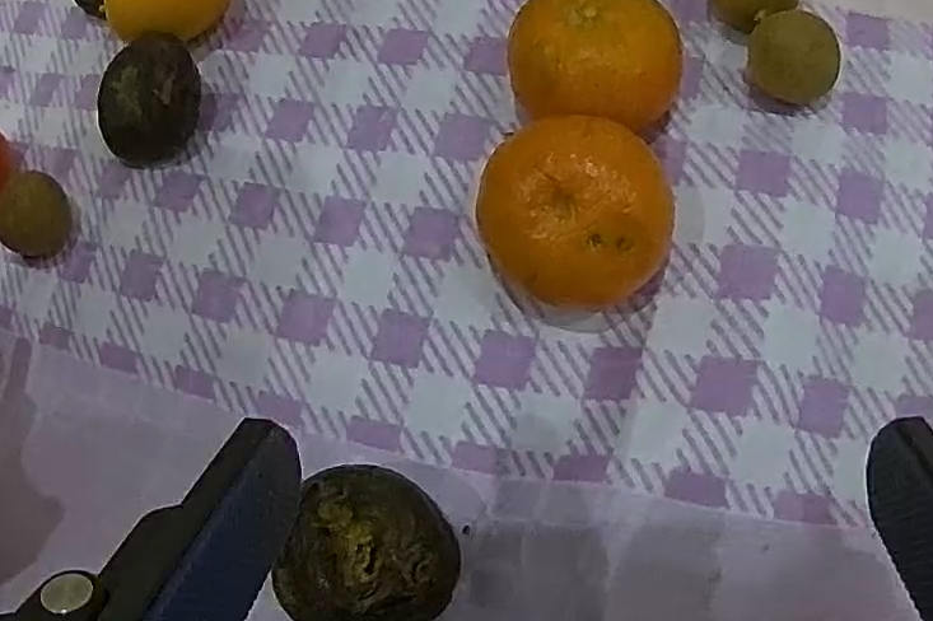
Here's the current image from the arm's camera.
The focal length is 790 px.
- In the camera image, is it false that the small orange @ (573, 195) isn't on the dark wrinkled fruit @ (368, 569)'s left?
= no
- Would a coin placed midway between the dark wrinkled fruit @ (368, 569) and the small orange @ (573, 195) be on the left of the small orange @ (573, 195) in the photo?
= yes
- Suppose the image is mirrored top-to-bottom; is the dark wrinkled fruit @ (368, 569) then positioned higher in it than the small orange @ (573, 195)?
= yes
